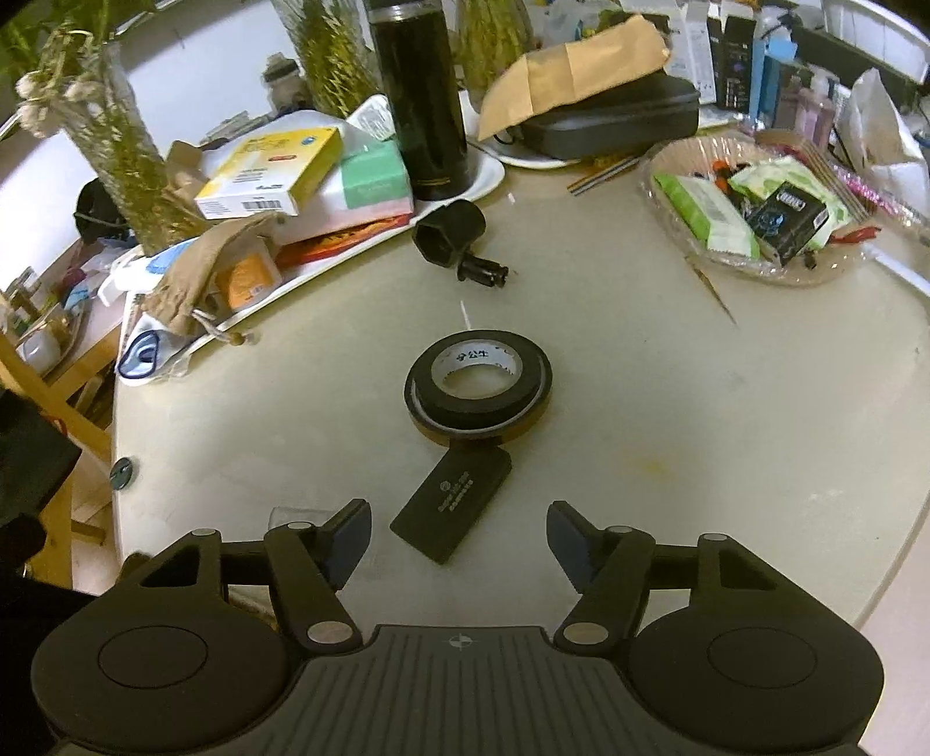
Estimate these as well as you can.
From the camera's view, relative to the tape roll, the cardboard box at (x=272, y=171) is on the left.
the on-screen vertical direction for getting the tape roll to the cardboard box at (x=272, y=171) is up
